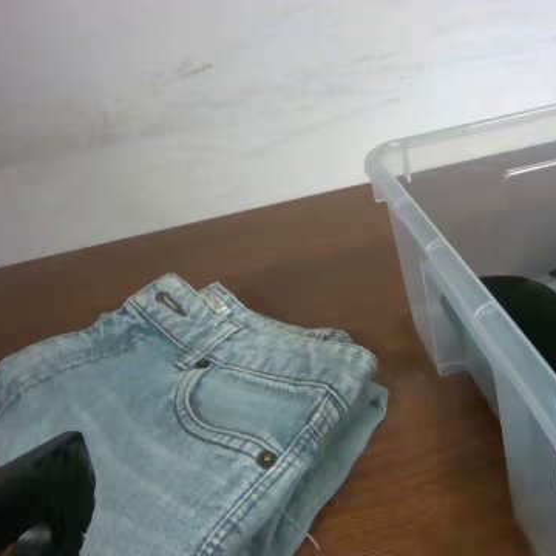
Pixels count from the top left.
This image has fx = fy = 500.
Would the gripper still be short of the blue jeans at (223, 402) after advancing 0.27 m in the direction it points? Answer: no
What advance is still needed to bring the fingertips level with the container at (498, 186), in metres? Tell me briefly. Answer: 0.281 m or so.
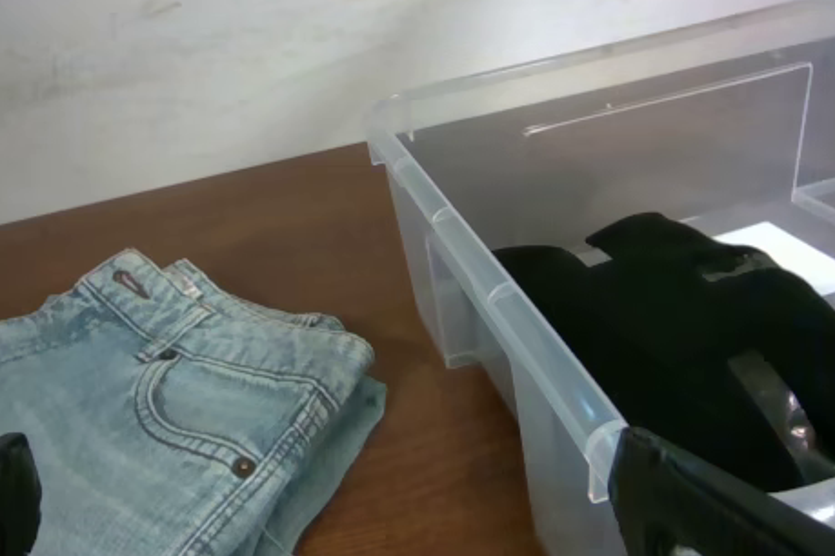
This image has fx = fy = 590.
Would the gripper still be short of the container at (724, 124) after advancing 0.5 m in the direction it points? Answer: no
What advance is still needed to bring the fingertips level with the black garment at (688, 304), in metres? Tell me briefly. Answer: 0.150 m or so.
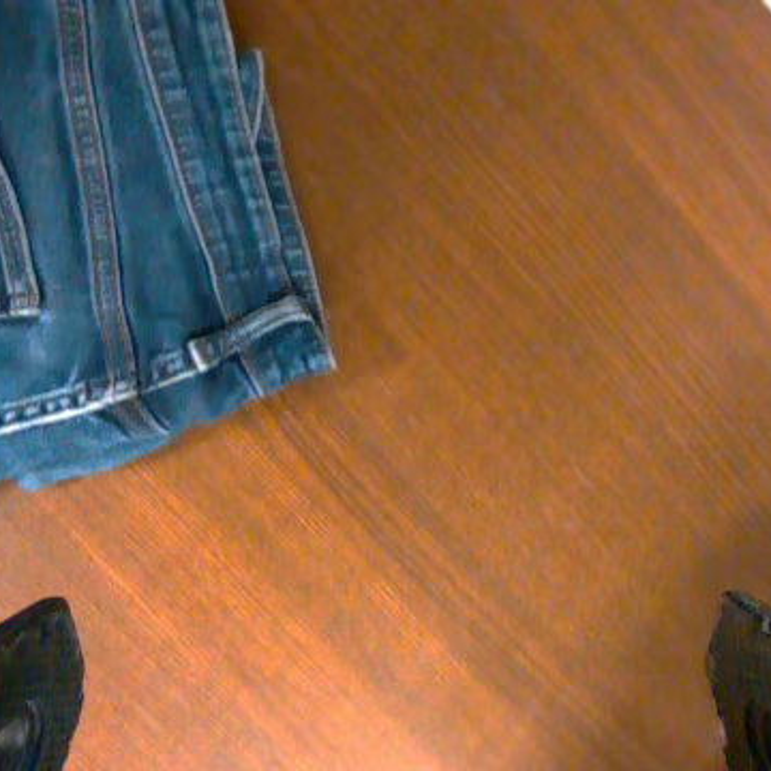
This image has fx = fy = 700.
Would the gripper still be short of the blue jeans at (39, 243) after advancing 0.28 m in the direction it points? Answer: no
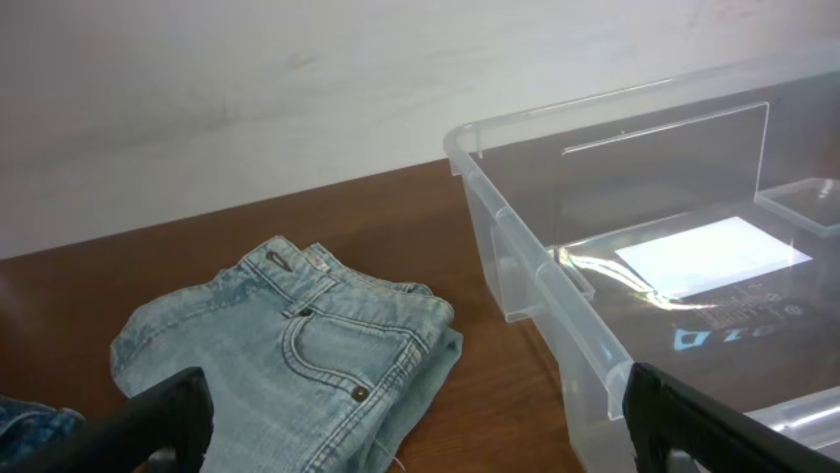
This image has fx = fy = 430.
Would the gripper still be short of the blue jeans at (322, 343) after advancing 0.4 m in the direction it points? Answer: no
